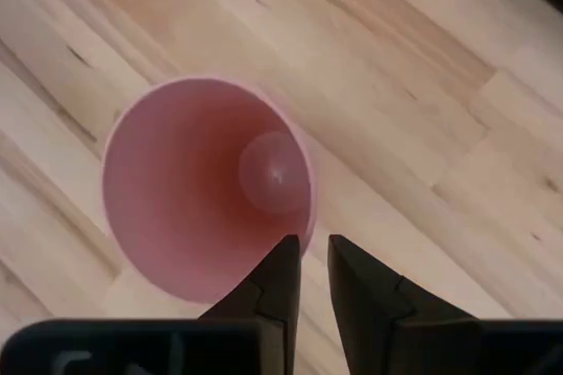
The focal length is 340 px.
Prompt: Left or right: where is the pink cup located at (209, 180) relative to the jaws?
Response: left

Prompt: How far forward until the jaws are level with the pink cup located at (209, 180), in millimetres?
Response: 77

